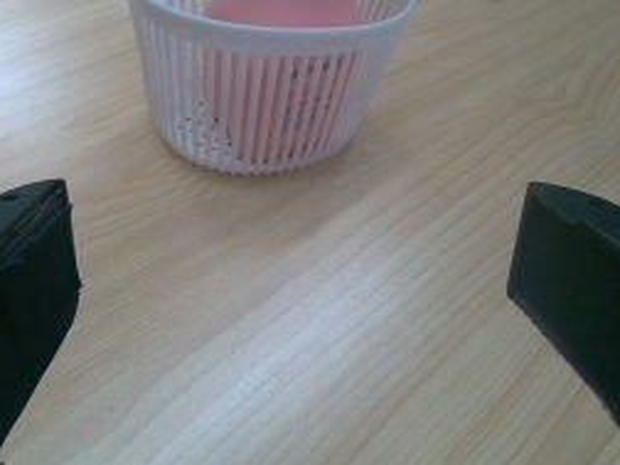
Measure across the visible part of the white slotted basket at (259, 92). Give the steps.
Real size ≈ 12.0 cm
Opposite edges: (138, 43), (386, 59)
Size in pixels = √((386 − 138)² + (59 − 43)²) = 249 px
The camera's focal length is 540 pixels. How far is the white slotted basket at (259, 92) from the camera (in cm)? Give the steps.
Distance from the camera = focal length × real size / size in pixels = 540 × 12.0 / 249 = 26.0 cm
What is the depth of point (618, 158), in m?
0.34
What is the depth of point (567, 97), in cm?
37.6
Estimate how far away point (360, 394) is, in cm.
22.6
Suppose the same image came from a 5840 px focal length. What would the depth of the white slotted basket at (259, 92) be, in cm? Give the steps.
Distance from the camera = focal length × real size / size in pixels = 5840 × 12.0 / 249 = 281.4 cm
